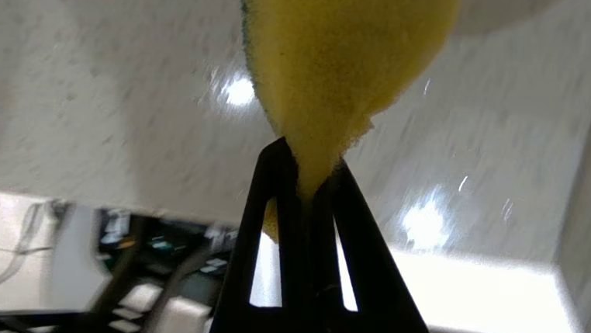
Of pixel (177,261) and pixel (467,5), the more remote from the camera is pixel (177,261).
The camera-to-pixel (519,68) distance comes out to 17.1 centimeters.
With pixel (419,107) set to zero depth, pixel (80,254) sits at 85.5 centimeters.
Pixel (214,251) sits 105.6 centimeters from the camera.
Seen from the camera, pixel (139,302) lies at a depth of 89.2 centimeters.
